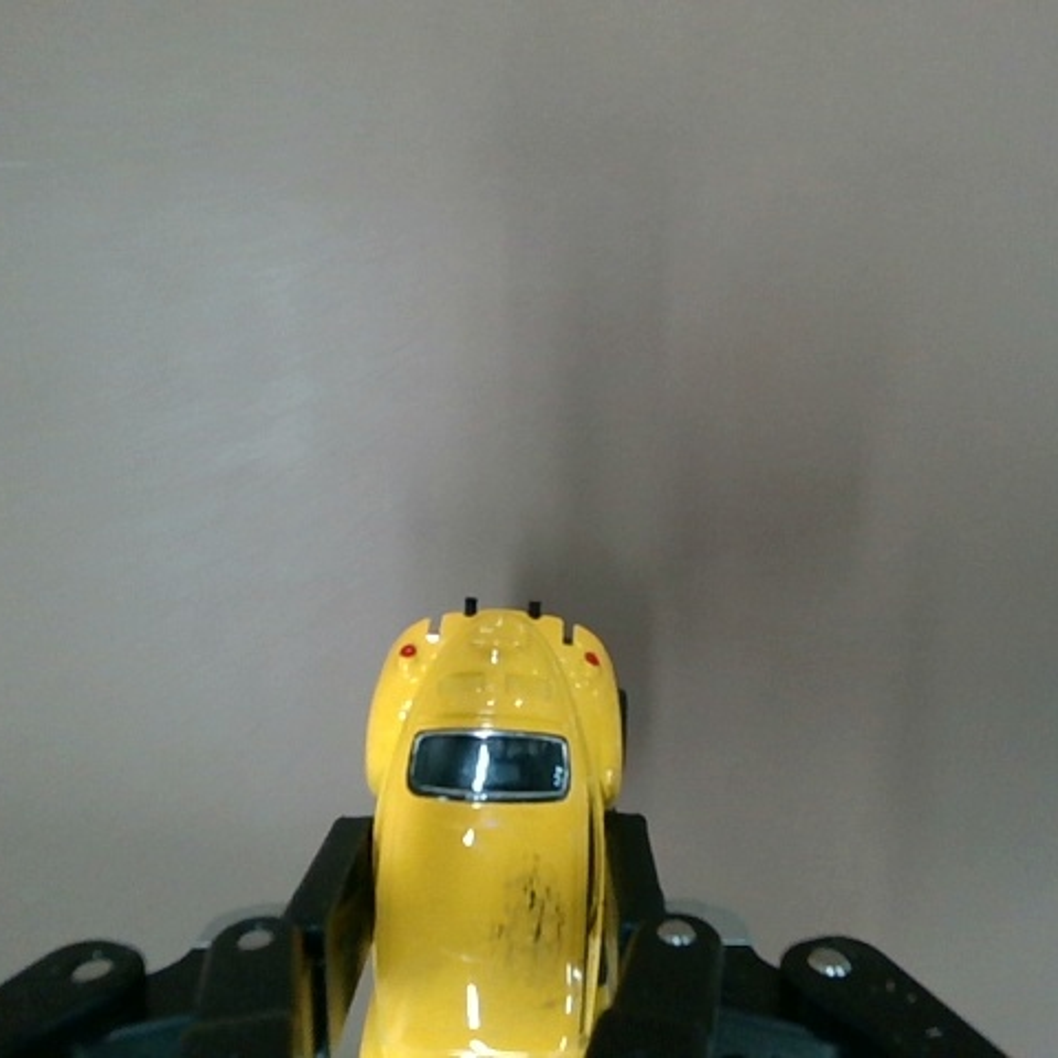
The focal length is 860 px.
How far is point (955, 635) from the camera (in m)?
0.304
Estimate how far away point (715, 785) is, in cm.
30.3
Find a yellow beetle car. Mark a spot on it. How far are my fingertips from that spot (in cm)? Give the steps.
Where the fingertips would meet: at (486, 861), depth ≈ 16.4 cm
Yellow beetle car: at (490, 862), depth ≈ 13.3 cm
Forward = object depth − fingertip depth = 13.3 − 16.4 = -3.1 cm
Right of the fingertips ≈ 0.3 cm
Down from the fingertips ≈ -1.2 cm
Distance = √(forward² + right² + down²) = √((-3.1)² + 0.3² + (-1.2)²) = 3.3 cm
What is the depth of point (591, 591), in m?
0.289
